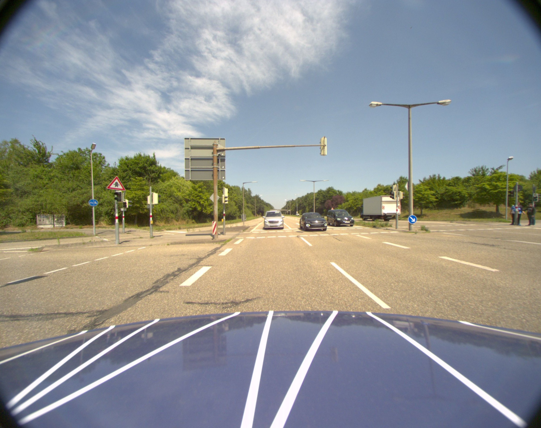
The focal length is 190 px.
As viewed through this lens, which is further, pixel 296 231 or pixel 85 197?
pixel 85 197

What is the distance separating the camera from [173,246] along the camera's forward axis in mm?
9881

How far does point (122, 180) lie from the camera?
94.3ft

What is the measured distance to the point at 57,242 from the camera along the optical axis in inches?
521

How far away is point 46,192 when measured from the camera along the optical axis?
21.0 metres

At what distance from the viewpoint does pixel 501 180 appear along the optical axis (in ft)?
92.3

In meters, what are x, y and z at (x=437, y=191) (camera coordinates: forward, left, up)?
(37.37, -32.69, 4.74)

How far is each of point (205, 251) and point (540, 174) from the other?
64.3 m

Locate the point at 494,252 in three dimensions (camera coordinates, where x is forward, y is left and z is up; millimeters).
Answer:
(7139, -8395, -1346)

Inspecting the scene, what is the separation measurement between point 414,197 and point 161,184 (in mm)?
47423

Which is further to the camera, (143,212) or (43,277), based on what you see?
(143,212)

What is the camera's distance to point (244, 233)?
1638 cm

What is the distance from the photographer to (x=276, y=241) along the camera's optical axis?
11.2 meters

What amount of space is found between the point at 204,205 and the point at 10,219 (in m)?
20.4

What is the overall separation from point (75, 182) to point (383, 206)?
4102cm

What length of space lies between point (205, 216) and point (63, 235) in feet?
70.8

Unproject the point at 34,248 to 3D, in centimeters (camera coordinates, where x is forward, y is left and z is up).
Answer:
(1081, 1350, -182)

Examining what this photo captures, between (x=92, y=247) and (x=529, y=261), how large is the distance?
18149 millimetres

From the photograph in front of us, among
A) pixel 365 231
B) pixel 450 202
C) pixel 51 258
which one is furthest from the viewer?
pixel 450 202

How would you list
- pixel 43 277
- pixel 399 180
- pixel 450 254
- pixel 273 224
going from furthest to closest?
pixel 399 180, pixel 273 224, pixel 450 254, pixel 43 277

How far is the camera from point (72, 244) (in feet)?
39.2

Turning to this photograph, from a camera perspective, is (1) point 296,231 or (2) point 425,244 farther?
(1) point 296,231

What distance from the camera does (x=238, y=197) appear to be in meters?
52.6
